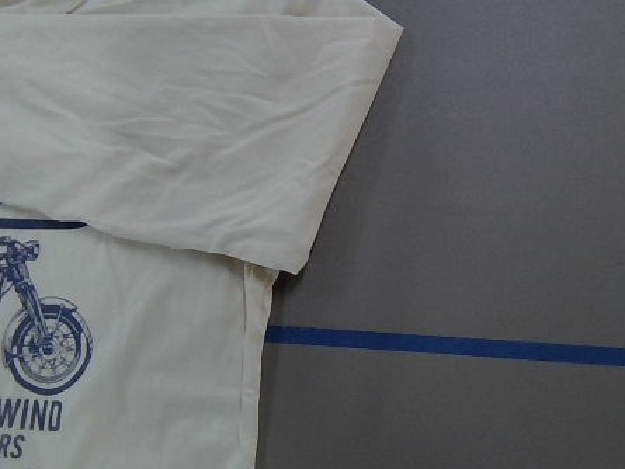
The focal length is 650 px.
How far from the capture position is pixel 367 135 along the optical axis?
379 millimetres

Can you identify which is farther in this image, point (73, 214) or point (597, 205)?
point (73, 214)

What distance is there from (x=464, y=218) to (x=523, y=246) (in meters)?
0.037

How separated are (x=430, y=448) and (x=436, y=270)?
0.099 m

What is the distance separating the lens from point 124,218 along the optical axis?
14.91 inches

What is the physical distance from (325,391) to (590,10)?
268 millimetres

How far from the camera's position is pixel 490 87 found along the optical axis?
0.374 m

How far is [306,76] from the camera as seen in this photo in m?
0.375

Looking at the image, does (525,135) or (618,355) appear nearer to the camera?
(618,355)

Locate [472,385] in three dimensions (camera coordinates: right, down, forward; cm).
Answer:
(8.9, 8.4, 35.2)

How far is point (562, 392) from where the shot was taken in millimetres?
346

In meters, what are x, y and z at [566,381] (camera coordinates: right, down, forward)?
(0.140, 0.081, 0.347)

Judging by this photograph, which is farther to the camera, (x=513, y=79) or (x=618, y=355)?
(x=513, y=79)

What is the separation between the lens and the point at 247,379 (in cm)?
36.0

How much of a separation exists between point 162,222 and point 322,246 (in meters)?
0.091

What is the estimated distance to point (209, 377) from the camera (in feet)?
1.193

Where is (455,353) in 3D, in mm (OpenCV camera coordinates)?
(80, 66, 356)

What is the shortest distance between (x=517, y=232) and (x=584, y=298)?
0.052 metres

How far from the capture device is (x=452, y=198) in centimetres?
36.8

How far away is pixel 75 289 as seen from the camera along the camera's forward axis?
0.382 m

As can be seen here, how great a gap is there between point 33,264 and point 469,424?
26.6 centimetres
